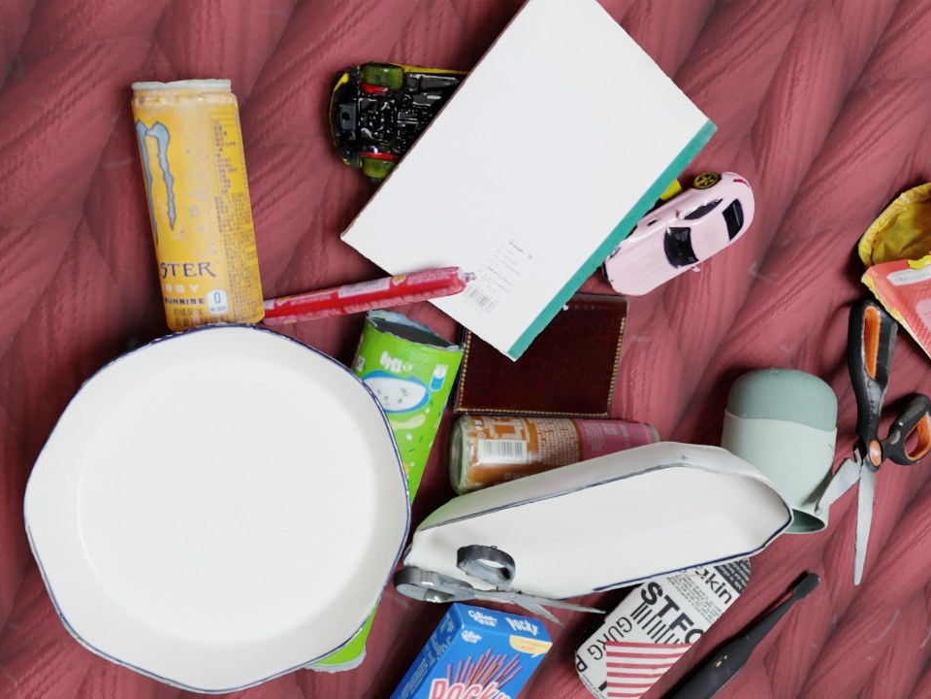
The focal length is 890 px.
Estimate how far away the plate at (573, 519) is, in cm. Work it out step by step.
Opposite edges: (405, 571), (773, 482)
Physical span ≈ 25.8 cm
Apparent span = √((773 − 405)² + (571 − 482)²) = 379 px
Distance = focal length × physical span / apparent span = 890 × 25.8 / 379 = 60.6 cm
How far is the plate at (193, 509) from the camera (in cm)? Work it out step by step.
Opposite edges: (24, 509), (410, 509)
Physical span ≈ 22.5 cm
Apparent span = 410 − 24 = 386 px
Distance = focal length × physical span / apparent span = 890 × 22.5 / 386 = 51.9 cm
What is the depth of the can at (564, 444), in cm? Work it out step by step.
Opposite edges: (449, 481), (652, 426)
Physical span ≈ 15.2 cm
Apparent span = √((652 − 449)² + (481 − 426)²) = 210 px
Distance = focal length × physical span / apparent span = 890 × 15.2 / 210 = 64.4 cm
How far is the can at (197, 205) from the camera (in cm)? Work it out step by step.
Opposite edges: (183, 79), (215, 322)
Physical span ≈ 14.7 cm
Apparent span = √((215 − 183)² + (322 − 79)²) = 245 px
Distance = focal length × physical span / apparent span = 890 × 14.7 / 245 = 53.4 cm
